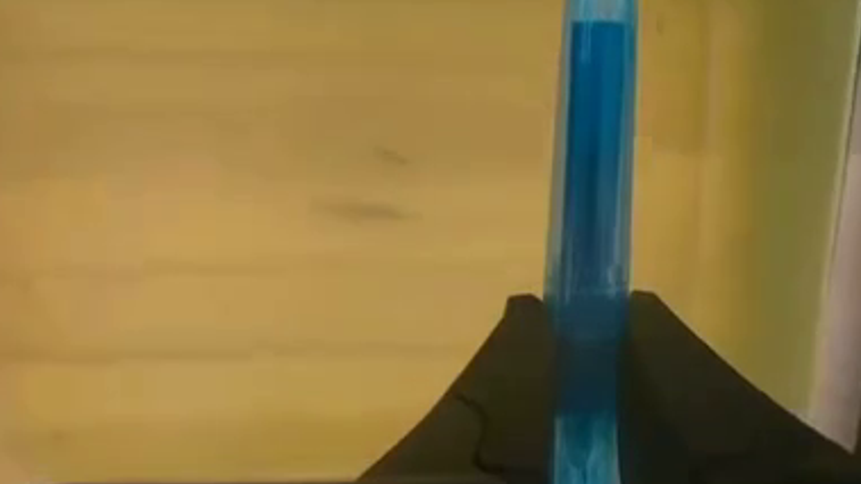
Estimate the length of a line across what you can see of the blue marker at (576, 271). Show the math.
Physical size ≈ 1.1 cm
Opposite edges: (548, 271), (628, 273)
Apparent size = √((628 − 548)² + (273 − 271)²) = 80 px
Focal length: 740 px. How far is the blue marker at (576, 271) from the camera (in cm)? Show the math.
Depth = focal length × physical size / apparent size = 740 × 1.1 / 80 = 10.2 cm
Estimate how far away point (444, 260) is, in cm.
24.9
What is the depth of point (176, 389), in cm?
24.7
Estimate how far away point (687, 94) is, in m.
0.246
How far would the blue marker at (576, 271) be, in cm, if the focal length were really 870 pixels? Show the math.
Depth = focal length × physical size / apparent size = 870 × 1.1 / 80 = 12.0 cm
